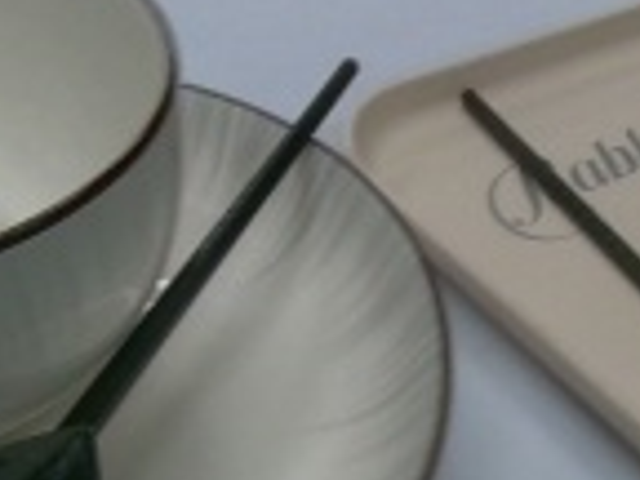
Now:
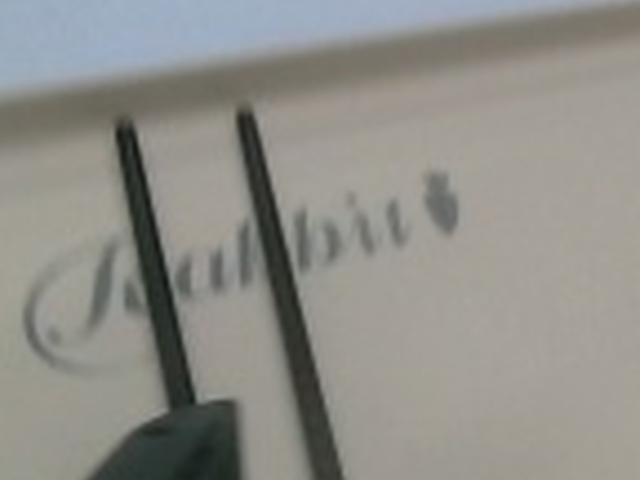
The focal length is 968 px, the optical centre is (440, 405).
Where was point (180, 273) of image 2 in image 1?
[572, 177]
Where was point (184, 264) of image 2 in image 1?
[573, 171]
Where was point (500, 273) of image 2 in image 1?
out of view
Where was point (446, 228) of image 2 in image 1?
out of view
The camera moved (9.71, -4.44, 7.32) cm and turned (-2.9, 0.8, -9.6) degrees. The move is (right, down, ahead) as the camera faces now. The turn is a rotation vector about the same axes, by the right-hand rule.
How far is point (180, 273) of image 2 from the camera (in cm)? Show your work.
Same point in image 1: (572, 177)
Lens distortion: small
Without the rotation = (572, 177) rotated by (2.9, -0.8, 9.6) degrees = (601, 150)
Disparity in x = 601 - 180 = 421 px
Pixels from centre = 601 - 440 = 161 px
Depth = (focal length × move right - pixels from centre × move ahead) / disparity = (968 × 9.71 - 161 × 7.32) / 421 = (9399.28 - 1178.52) / 421 = 8220.76 / 421 = 19.5 cm
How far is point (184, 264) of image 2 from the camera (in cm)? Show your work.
Same point in image 1: (573, 171)
Lens distortion: small
Without the rotation = (573, 171) rotated by (2.9, -0.8, 9.6) degrees = (603, 144)
Disparity in x = 603 - 184 = 419 px
Pixels from centre = 603 - 440 = 163 px
Depth = (focal length × move right - pixels from centre × move ahead) / disparity = (968 × 9.71 - 163 × 7.32) / 419 = (9399.28 - 1193.16) / 419 = 8206.12 / 419 = 19.6 cm
